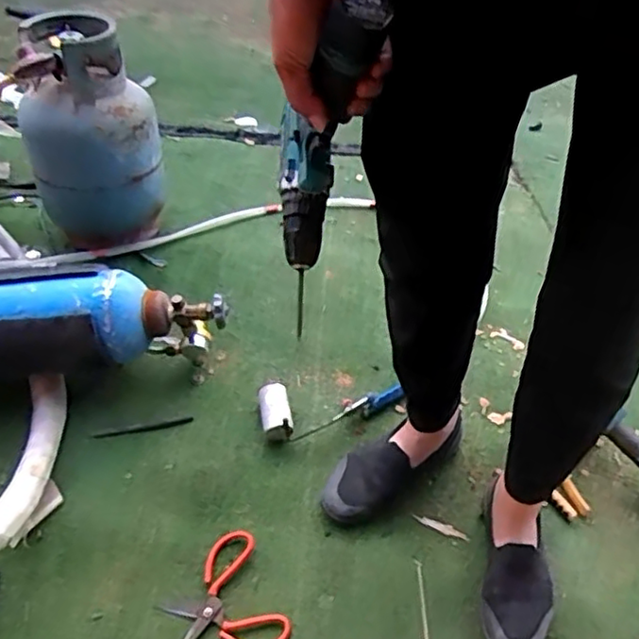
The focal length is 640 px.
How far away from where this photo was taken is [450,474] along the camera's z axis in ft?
3.588

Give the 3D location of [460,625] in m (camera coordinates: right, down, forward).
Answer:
(0.210, 0.458, 0.931)

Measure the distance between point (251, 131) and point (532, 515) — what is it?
1234mm

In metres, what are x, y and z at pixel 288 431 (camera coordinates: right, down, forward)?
(-0.052, 0.190, 1.072)

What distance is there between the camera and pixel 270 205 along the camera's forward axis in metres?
1.503

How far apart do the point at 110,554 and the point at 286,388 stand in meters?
0.393

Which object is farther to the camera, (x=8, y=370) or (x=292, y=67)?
(x=8, y=370)

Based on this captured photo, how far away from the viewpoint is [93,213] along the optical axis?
4.170 feet

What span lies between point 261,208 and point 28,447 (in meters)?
0.742

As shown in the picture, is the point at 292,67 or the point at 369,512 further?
the point at 369,512

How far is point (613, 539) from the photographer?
1.016 m

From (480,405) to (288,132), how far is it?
0.733m

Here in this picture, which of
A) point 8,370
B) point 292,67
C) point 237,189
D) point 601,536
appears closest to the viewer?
point 292,67

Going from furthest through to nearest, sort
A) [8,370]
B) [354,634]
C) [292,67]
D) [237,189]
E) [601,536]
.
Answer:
[237,189] → [8,370] → [601,536] → [354,634] → [292,67]

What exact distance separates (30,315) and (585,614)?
0.975 m

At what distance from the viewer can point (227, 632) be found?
89.6 centimetres

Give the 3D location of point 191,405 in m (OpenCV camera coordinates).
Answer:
(-0.226, 0.153, 1.134)

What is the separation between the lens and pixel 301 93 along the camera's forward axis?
1.776ft

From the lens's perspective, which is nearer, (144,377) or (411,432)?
(411,432)

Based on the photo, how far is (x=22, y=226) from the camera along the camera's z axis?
1425mm

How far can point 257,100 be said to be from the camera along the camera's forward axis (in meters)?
1.812

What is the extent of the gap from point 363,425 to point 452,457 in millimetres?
166

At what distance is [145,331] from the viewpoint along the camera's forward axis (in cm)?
107.1
